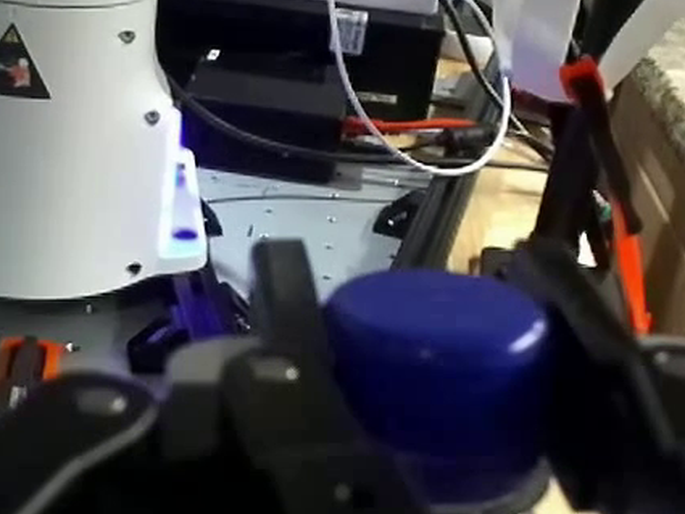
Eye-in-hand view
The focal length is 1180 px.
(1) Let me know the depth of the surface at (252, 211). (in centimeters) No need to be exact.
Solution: 75
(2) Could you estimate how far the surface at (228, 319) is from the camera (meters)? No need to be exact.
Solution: 0.59
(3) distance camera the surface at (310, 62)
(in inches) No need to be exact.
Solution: 36
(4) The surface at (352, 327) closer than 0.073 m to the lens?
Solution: no
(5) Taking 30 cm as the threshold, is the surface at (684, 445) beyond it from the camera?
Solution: no
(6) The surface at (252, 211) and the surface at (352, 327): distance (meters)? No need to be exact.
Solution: 0.62
